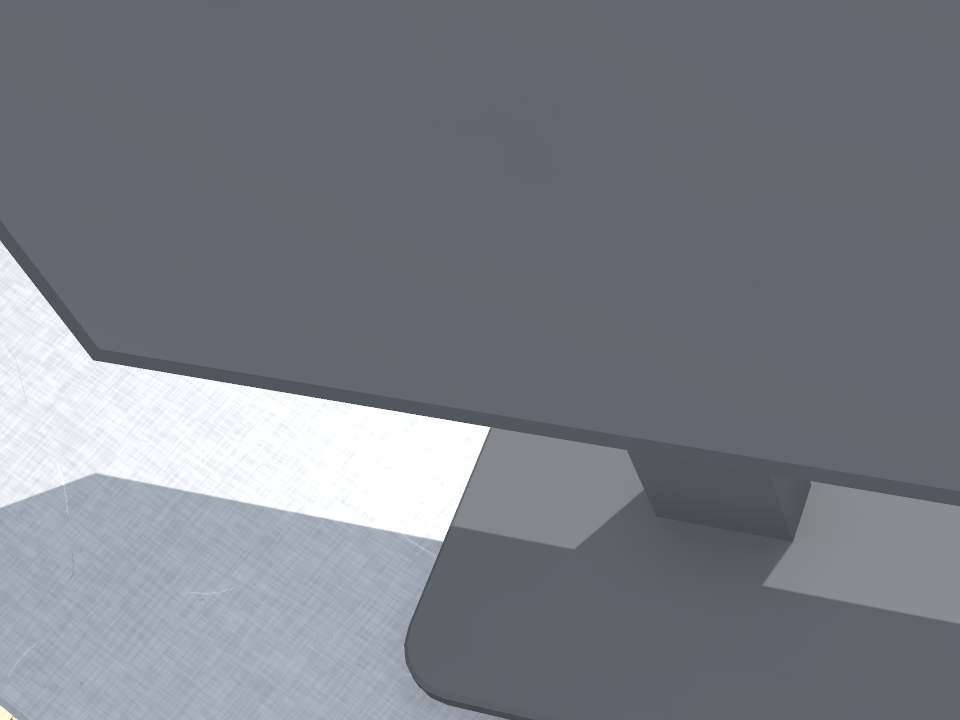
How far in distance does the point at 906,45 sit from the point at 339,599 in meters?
0.40

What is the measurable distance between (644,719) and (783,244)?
0.23m

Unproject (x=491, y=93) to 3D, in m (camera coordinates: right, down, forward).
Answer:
(0.003, -0.075, 0.581)

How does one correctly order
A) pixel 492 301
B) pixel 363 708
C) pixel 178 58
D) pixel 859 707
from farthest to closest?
1. pixel 363 708
2. pixel 859 707
3. pixel 492 301
4. pixel 178 58

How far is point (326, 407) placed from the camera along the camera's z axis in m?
0.89

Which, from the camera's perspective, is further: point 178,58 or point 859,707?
point 859,707

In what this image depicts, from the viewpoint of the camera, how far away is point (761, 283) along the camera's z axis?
0.61m

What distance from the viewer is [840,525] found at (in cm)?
77.0

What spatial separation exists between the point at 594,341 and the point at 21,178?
0.694ft

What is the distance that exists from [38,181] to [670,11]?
28.5cm

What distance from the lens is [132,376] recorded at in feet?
3.05

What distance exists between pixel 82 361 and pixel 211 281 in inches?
8.77

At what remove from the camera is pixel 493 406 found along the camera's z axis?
0.74m

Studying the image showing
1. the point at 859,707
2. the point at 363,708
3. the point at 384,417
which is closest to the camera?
the point at 859,707

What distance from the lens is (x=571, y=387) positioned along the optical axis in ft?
2.33

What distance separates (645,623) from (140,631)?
216 mm

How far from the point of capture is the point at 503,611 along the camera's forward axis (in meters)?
0.79

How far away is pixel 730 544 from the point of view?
77.9 centimetres

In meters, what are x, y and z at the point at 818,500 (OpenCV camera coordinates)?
(0.128, 0.053, 0.778)

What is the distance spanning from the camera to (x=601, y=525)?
80.0 centimetres

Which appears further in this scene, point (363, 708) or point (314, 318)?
point (363, 708)

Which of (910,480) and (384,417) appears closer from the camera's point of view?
(910,480)

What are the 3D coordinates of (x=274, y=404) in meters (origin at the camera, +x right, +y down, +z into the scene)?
(-0.089, 0.019, 0.895)
